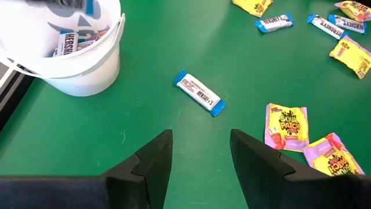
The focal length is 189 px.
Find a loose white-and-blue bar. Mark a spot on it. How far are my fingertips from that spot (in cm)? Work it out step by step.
Where the fingertips would meet: pixel (204, 139), depth ≈ 11.0 cm
Loose white-and-blue bar: pixel (200, 93), depth ≈ 31.3 cm
Forward = object depth - fingertip depth = 31.3 - 11.0 = 20.3 cm
Right of the fingertips ≈ 1.2 cm
Down from the fingertips ≈ -3.9 cm
Straight-line distance = sqrt(forward^2 + right^2 + down^2) = sqrt(20.3^2 + 1.2^2 + (-3.9)^2) = 20.7 cm
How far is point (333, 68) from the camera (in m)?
0.387
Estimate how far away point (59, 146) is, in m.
0.260
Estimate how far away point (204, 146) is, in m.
0.288
